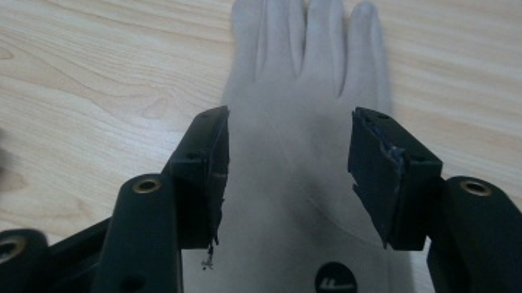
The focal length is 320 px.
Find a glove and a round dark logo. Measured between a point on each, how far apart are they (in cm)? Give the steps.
Glove: pixel (309, 68), depth: about 15.7 cm
Round dark logo: pixel (335, 279), depth: about 11.1 cm
Difference across the image: about 8.1 cm
Depth difference = 15.7 - 11.1 = 4.6 cm
Straight-line distance = sqrt(difference across the image^2 + depth difference^2) = sqrt(8.1^2 + 4.6^2) = 9.3 cm
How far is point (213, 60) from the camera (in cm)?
18.6
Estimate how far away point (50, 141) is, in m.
0.160
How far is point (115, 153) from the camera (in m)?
0.155
